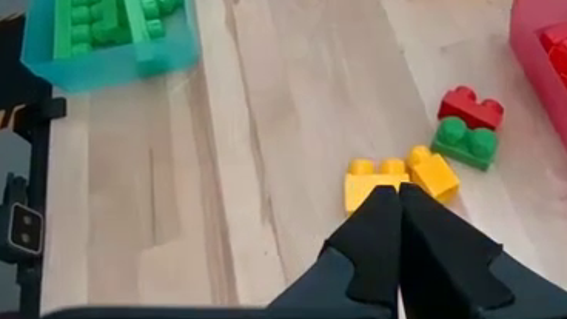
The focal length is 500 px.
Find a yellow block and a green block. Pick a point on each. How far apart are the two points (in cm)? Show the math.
Yellow block: pixel (432, 174), depth ≈ 48.6 cm
Green block: pixel (469, 145), depth ≈ 50.4 cm
Offset in the image plane ≈ 4.9 cm
Depth offset = 50.4 - 48.6 = 1.8 cm
Total distance = √(offset in the image plane² + depth offset²) = √(4.9² + 1.8²) = 5.2 cm
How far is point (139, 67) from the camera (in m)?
0.580
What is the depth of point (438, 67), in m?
0.590
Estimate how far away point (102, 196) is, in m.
0.525
